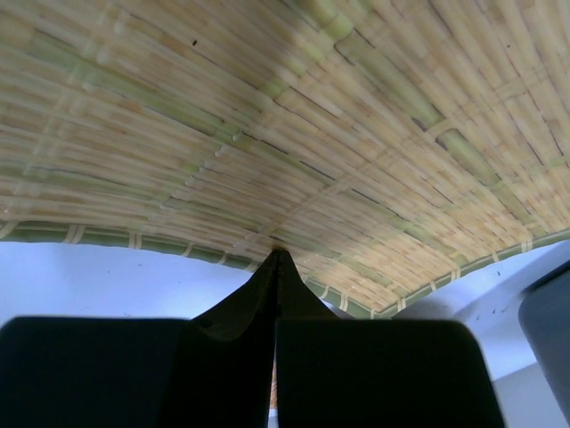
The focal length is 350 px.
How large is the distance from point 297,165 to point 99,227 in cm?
6.9

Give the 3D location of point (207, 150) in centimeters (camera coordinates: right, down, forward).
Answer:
(-2.5, -1.8, 10.2)

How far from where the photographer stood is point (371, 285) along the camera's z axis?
0.569 feet

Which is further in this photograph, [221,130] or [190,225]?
[190,225]

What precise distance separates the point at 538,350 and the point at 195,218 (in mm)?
259

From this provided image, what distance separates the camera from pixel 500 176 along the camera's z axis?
131 mm

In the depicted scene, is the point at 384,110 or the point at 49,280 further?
the point at 49,280

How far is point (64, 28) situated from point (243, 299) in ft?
0.24

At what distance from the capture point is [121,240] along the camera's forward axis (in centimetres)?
12.1

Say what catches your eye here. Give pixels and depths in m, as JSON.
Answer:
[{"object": "mat", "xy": [285, 107], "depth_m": 0.096}]

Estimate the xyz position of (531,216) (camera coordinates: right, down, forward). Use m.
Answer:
(0.103, 0.002, 0.149)

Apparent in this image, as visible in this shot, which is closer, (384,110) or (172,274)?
(384,110)

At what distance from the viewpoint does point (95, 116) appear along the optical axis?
0.09 m

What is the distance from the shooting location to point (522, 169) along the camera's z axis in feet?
0.42

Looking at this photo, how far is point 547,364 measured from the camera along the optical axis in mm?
236

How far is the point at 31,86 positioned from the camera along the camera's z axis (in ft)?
0.26

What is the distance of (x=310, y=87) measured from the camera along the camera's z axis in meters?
0.09
